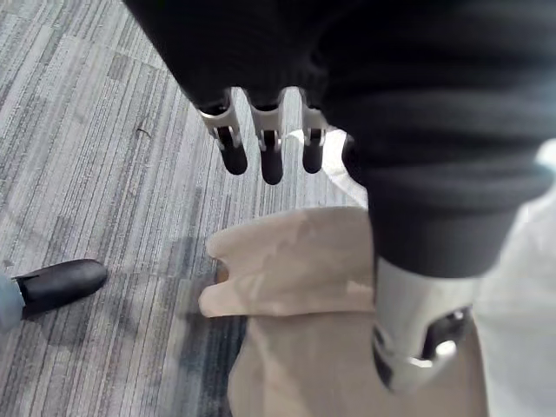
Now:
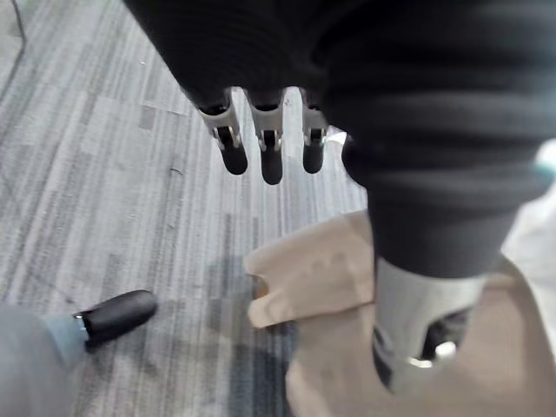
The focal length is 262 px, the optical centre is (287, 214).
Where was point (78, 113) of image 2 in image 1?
[38, 50]
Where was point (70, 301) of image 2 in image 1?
[9, 262]
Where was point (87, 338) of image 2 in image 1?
[24, 305]
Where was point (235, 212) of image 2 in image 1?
[207, 187]
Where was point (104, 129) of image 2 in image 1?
[66, 72]
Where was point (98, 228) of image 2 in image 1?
[47, 185]
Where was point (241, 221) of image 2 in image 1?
[211, 197]
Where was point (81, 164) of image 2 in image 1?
[35, 110]
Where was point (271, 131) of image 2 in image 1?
on the gripper
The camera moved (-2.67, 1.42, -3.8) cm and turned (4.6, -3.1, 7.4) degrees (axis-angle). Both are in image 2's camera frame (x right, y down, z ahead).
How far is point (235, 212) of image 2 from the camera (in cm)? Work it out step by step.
Same point in image 1: (207, 187)
Lens distortion: small
Corrected for the turn = (207, 187) rotated by (-4.6, 3.1, -7.4) degrees = (221, 218)
Disparity in x = 221 - 235 = -14 px
Pixels from centre = 221 - 287 = -66 px
Depth = (focal length · move right - pixels from centre · move ahead) / disparity = (262 · (-2.67) - (-66) · (-3.8)) / (-14) = (-699.54 - 250.8) / (-14) = -950.34 / (-14) = 67.9 cm
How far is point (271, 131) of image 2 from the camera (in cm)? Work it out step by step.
Same point in image 1: it moves with the camera, so can't triangulate
Estimated depth ≈ 14.4 cm
